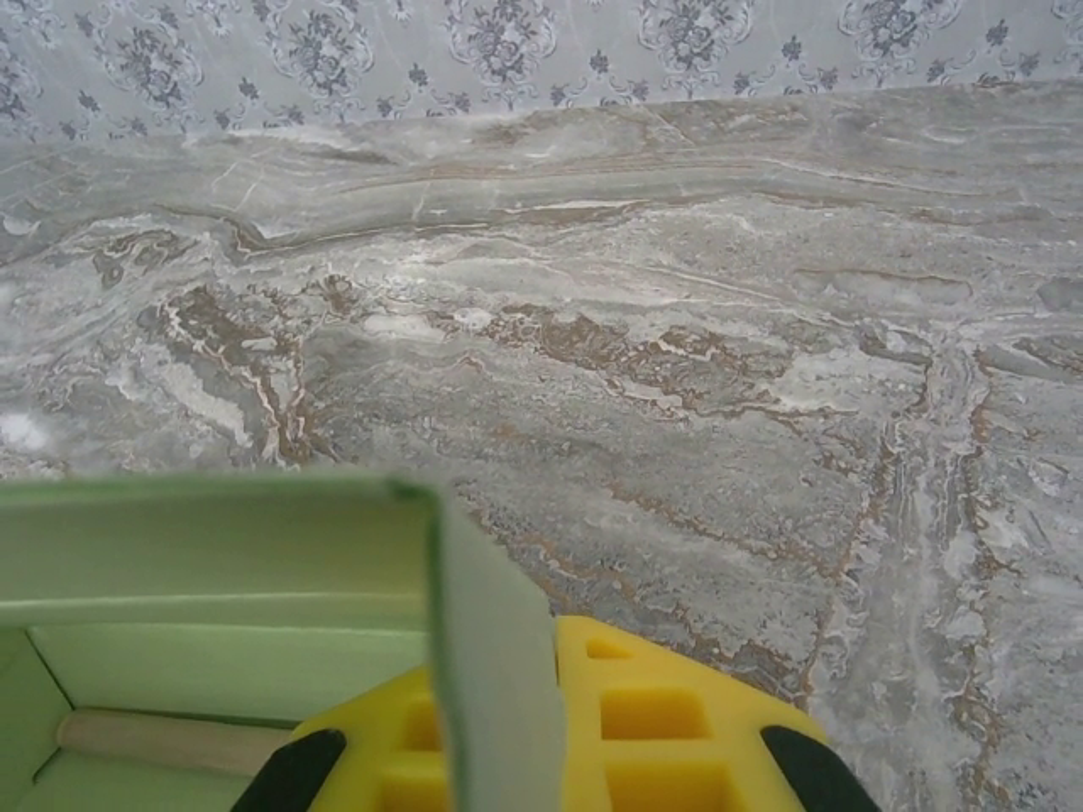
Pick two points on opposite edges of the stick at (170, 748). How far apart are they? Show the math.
Actual size ≈ 1.0 cm
Endpoints: (169, 765), (174, 720)
Apparent size = √((174 − 169)² + (765 − 720)²) = 45 px
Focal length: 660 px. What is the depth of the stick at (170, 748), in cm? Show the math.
Distance from the camera = focal length × actual size / apparent size = 660 × 1.0 / 45 = 14.7 cm
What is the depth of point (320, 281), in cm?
31.1
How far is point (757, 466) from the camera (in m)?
0.220
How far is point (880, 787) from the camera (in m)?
0.157
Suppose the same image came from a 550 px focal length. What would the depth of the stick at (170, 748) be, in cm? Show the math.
Distance from the camera = focal length × actual size / apparent size = 550 × 1.0 / 45 = 12.2 cm
